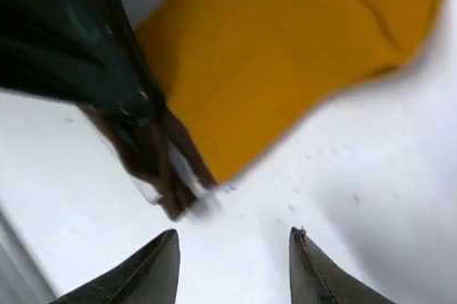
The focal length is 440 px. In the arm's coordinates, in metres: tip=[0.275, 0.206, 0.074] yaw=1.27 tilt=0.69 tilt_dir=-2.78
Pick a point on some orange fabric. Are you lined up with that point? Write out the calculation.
Orange fabric: pixel (284, 13)
Where the gripper would land if it went straight down: (300, 184)
Gap right in the image ≈ -0.006 m
Gap up in the image ≈ 0.074 m
Image right, in the arm's axes = (cos(yaw), sin(yaw)) = (cos(1.27), sin(1.27)) = (0.296, 0.955)
Image up, in the arm's axes = (-sin(yaw), cos(yaw)) = (-0.955, 0.296)
Move = gap right × image right + gap up × image up = -0.006 × (0.296, 0.955) + 0.074 × (-0.955, 0.296) = (-0.072, 0.016) m
New position = tip + move = (0.275, 0.206) + (-0.072, 0.016) = (0.203, 0.222) m
Distance to move = √((-0.072)² + 0.016²) = 0.074 m
Lined up (within 0.02 m)? 0.074 ≥ 0.02, so no
